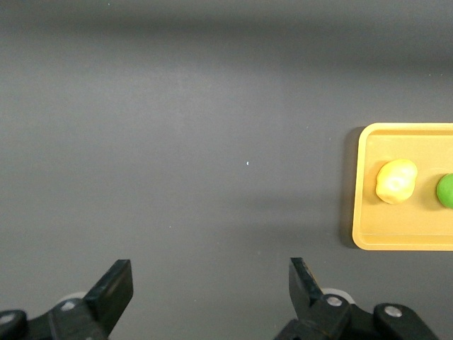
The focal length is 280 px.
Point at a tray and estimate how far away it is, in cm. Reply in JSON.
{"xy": [419, 223], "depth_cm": 59.3}
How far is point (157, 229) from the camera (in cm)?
60.7
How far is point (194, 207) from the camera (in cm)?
59.9
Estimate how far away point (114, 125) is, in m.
0.575
